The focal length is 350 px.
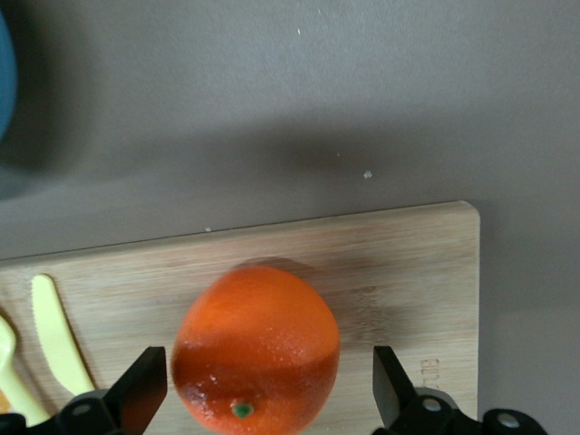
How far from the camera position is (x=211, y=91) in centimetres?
16.5

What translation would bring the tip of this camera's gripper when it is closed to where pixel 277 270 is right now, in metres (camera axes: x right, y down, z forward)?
(0.003, -0.039, 0.000)

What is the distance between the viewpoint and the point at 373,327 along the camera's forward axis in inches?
7.42

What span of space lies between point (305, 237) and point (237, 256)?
1.43 inches

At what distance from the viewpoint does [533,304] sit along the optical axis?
0.191m

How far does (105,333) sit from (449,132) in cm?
21.2

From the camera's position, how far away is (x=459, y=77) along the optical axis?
157mm

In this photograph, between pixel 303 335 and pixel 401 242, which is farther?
pixel 401 242

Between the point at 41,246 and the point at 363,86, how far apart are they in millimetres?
195

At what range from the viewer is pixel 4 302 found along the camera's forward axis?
0.195m

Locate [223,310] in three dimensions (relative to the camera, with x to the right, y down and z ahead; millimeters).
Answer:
(-28, 36, 142)

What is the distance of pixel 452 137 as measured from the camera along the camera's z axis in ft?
0.543

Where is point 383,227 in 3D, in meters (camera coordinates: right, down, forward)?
(0.044, 0.003, 0.171)

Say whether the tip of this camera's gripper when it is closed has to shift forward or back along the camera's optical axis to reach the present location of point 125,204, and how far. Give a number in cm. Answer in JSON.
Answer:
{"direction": "forward", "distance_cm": 2.2}

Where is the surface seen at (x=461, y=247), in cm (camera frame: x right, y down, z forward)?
(8.3, 1.3, 17.1)

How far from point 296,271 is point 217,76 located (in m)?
0.102

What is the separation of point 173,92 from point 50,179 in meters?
0.083

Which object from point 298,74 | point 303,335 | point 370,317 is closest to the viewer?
point 303,335

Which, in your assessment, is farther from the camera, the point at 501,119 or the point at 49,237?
the point at 49,237

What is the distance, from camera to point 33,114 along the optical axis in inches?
6.78

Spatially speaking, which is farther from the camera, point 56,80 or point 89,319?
point 89,319

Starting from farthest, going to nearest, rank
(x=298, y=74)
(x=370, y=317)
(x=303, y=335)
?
(x=370, y=317), (x=298, y=74), (x=303, y=335)

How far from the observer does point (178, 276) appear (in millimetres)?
186

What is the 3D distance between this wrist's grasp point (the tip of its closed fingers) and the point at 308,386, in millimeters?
31

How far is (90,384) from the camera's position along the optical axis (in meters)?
0.209

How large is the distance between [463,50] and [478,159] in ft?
0.164

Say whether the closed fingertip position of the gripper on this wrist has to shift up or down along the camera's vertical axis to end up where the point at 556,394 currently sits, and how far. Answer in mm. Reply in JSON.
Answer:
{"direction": "down", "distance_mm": 42}
